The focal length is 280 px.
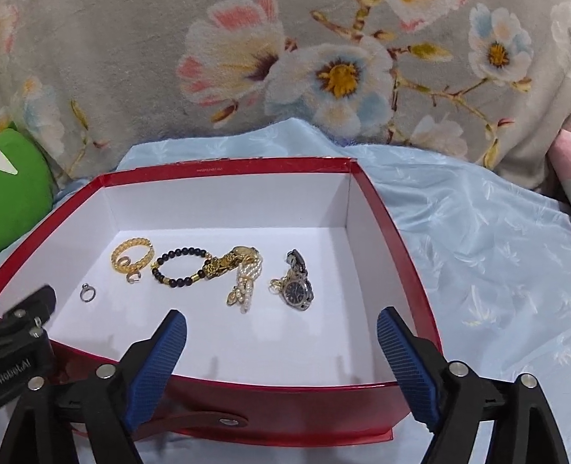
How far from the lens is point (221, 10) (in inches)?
11.88

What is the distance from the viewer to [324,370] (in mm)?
183

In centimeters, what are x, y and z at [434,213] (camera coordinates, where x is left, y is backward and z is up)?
(-19.6, -32.8, 2.6)

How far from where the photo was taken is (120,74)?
0.354 m

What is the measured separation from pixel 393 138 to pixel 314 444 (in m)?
0.486

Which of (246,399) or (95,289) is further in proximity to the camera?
(95,289)

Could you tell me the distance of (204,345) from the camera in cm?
20.4

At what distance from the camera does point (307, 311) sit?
23.3 centimetres

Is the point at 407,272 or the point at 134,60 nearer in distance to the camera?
the point at 407,272

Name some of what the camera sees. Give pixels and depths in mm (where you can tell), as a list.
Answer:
- red strap [201,421]: 115 mm
- gold bracelet [131,256]
- grey floral blanket [326,53]: 357 mm
- black bead bracelet [179,269]
- watch [297,287]: 247 mm
- silver ring [87,293]

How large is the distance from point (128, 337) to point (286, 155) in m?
0.322

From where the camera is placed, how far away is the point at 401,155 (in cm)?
44.7

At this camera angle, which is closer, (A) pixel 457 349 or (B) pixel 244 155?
(A) pixel 457 349

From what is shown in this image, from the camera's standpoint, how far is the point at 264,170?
29.6cm

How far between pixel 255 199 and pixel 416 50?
354 millimetres

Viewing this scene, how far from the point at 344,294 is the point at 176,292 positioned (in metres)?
0.162

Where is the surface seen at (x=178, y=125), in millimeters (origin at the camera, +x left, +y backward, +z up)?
(189, -443, 192)

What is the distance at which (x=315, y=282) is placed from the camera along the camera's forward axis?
0.856 ft
